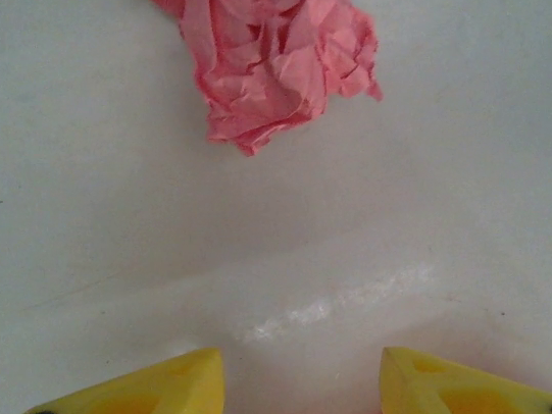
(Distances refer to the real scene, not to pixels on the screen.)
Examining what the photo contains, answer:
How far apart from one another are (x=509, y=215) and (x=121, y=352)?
134 mm

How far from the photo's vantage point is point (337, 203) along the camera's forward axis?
0.12 metres

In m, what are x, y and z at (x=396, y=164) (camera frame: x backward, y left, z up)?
(-0.122, -0.037, 0.013)

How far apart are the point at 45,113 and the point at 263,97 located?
0.178ft

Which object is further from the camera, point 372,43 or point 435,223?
point 435,223

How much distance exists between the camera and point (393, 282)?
5.18 inches

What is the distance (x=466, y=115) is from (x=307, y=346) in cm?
9.0

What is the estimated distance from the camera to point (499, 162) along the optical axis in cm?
13.0

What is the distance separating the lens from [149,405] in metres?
0.07

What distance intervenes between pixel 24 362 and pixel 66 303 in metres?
0.02

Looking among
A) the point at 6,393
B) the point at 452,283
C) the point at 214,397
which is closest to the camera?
the point at 214,397

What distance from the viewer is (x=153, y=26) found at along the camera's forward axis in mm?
100

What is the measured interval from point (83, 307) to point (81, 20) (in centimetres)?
7.4

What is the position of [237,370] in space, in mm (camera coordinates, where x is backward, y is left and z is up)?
(-127, 12, -52)

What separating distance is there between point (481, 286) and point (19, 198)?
146 millimetres

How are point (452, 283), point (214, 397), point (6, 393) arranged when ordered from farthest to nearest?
point (452, 283) > point (6, 393) > point (214, 397)

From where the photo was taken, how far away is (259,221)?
117 millimetres

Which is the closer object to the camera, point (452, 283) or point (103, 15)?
point (103, 15)

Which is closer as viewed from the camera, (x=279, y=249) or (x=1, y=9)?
(x=1, y=9)

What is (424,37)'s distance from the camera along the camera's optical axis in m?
0.12

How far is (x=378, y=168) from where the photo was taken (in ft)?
0.40

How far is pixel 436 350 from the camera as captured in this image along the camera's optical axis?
0.466 ft

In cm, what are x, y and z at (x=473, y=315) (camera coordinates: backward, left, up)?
(-14.2, -7.3, -4.0)
